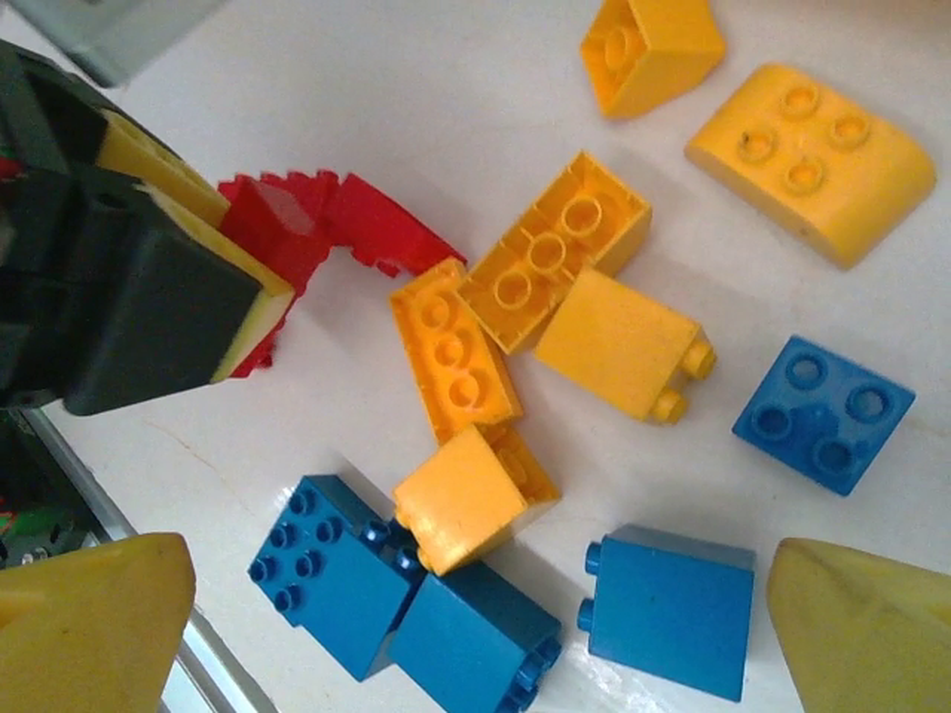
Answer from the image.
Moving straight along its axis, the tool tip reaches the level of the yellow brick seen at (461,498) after 7 cm.
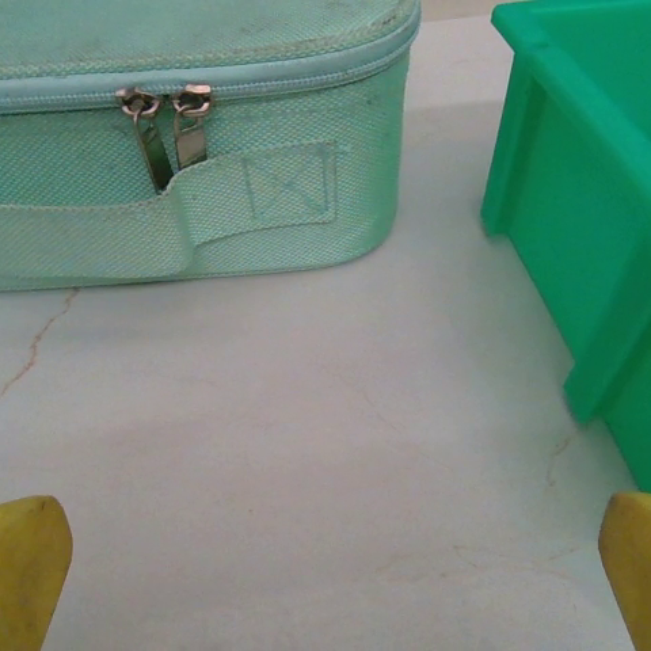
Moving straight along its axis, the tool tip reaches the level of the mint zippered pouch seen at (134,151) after 11 cm.
